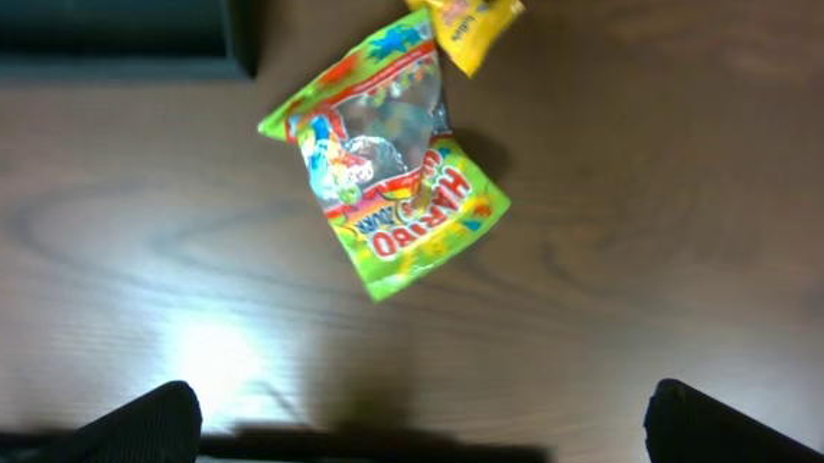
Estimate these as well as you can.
how far is the hand from the gummy bag near x=412, y=202 at the finger tips
Measure in cm. -> 26.2 centimetres
